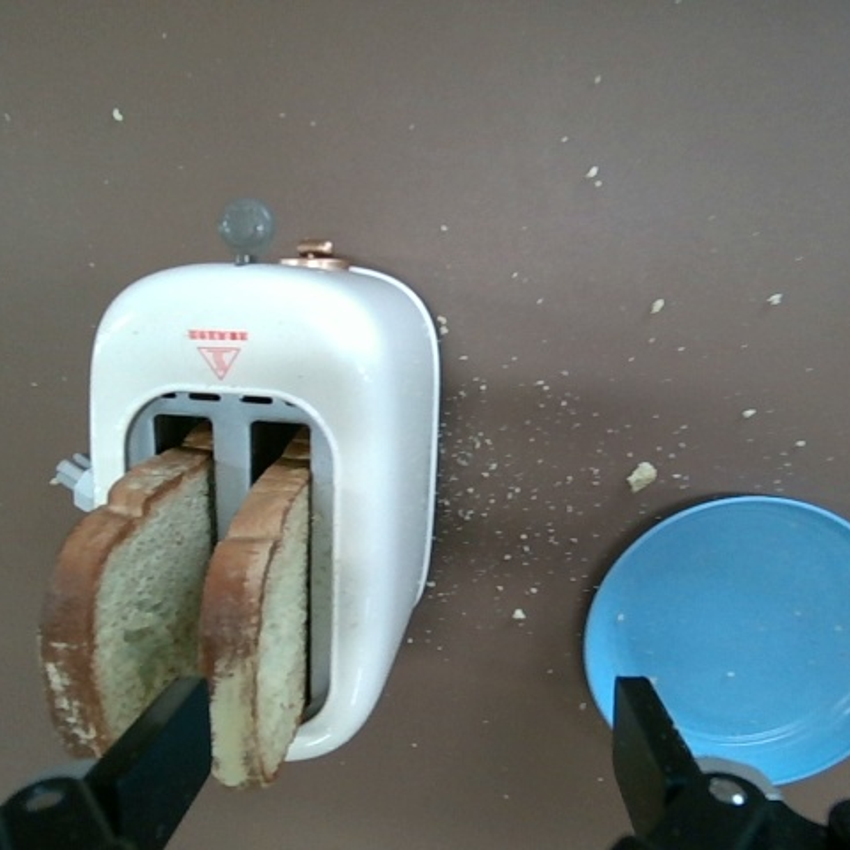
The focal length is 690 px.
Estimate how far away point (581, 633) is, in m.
0.46
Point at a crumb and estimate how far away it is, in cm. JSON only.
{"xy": [641, 477], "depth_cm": 43.0}
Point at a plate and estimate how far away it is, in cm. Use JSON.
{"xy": [760, 610], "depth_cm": 43.7}
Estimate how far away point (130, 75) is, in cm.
40.8
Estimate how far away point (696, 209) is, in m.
0.40
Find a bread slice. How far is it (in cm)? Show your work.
Pixel: (257, 588)
Edge pixels: (251, 787), (256, 482)
Apparent span = sqrt((256 - 251)**2 + (787 - 482)**2) = 305 px
Actual span ~ 10.7 cm
Distance = focal length * actual span / apparent span = 690 * 10.7 / 305 = 24.2 cm
